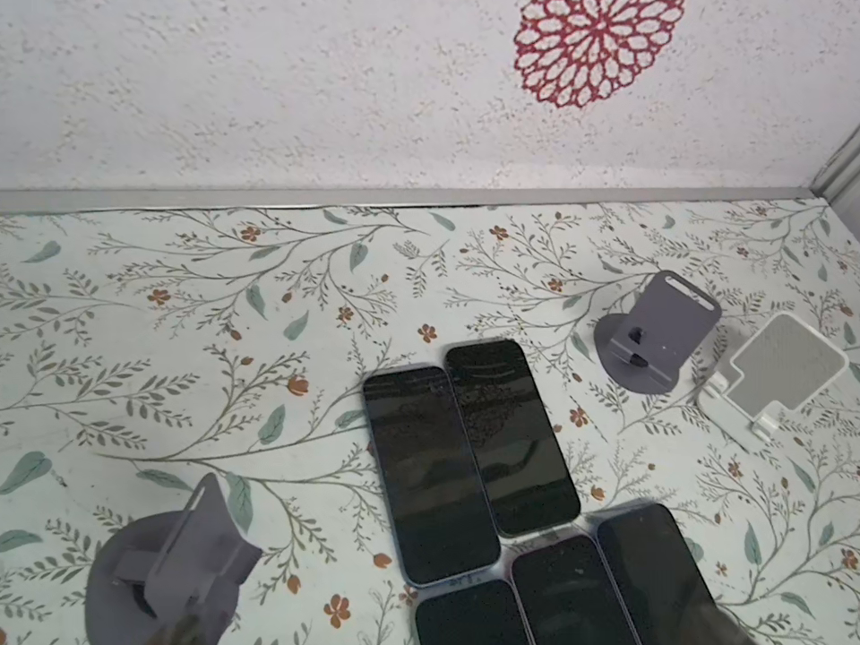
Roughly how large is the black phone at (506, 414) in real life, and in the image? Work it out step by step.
Actual size: about 14.4 cm
Opposite edges: (483, 343), (542, 527)
Size in the image = sqrt((542 - 483)^2 + (527 - 343)^2) = 193 px
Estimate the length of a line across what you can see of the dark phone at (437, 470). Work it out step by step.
Actual size: about 6.7 cm
Opposite edges: (383, 483), (473, 462)
Size in the image = sqrt((473 - 383)^2 + (483 - 462)^2) = 92 px
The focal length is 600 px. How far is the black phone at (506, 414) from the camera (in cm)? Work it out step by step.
Distance = focal length * actual size / size in the image = 600 * 14.4 / 193 = 44.8 cm
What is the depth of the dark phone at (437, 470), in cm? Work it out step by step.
Distance = focal length * actual size / size in the image = 600 * 6.7 / 92 = 43.7 cm
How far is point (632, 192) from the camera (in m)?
0.72
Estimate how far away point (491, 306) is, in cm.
54.7
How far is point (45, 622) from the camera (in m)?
0.33
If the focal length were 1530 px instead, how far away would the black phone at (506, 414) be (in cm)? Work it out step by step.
Distance = focal length * actual size / size in the image = 1530 * 14.4 / 193 = 114.2 cm
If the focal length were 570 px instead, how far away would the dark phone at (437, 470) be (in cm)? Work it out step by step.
Distance = focal length * actual size / size in the image = 570 * 6.7 / 92 = 41.5 cm
